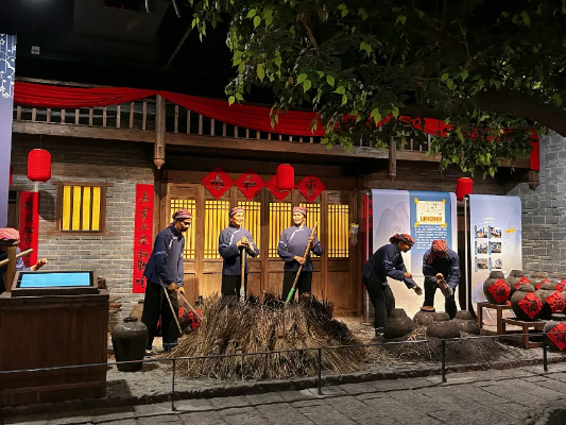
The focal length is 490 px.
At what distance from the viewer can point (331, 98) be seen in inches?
217

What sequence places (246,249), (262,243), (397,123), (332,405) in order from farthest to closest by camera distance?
(262,243) > (246,249) > (397,123) > (332,405)

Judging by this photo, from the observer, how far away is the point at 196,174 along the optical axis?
336 inches

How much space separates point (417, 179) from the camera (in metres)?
10.1

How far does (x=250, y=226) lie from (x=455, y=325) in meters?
4.13

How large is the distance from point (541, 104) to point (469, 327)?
3.18m

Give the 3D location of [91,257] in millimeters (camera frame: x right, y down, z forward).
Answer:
(-3041, 718, 7658)

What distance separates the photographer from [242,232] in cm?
735

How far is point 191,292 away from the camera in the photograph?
8.40 metres

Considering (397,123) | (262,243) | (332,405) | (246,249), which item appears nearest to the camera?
(332,405)

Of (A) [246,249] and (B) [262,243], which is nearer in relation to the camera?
(A) [246,249]

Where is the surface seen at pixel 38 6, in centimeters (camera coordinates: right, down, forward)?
(-404, -340, 794)

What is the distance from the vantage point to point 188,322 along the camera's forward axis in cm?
636

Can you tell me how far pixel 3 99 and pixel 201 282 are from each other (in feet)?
13.5

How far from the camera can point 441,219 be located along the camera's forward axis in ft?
30.4

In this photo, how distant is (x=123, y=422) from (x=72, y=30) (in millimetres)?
6933

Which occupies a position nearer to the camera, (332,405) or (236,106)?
(332,405)

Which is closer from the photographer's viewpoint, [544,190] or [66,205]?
[66,205]

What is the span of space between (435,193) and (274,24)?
6.39 meters

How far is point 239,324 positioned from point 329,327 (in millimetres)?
1087

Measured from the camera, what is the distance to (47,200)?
7.45 m

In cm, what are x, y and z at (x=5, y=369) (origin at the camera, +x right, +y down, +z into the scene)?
(-230, 130, 398)

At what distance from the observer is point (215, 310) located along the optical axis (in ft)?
17.4
